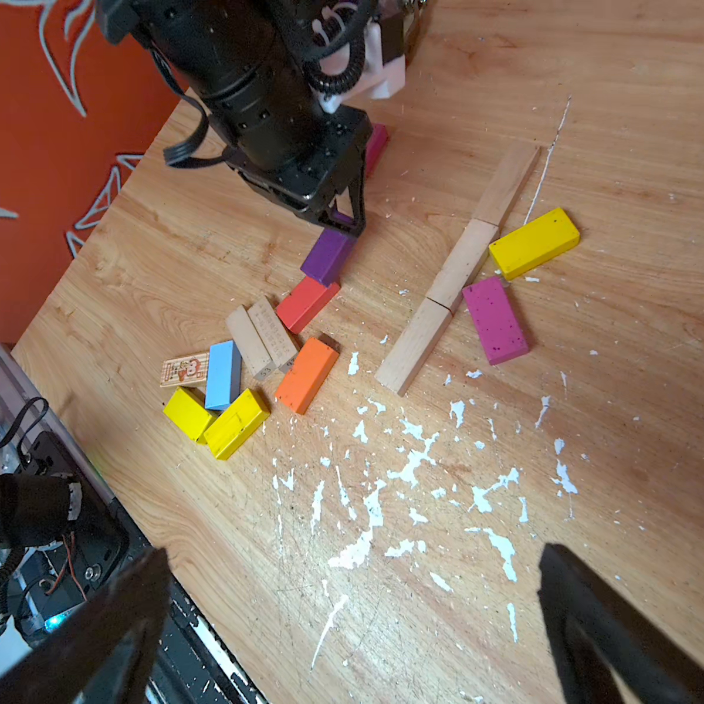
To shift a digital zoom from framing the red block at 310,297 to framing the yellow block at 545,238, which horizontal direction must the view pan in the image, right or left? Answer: right
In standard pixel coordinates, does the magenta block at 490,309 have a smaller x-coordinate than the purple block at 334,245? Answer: no
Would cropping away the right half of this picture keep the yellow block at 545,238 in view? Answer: no
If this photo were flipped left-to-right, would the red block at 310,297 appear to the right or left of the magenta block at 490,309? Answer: right
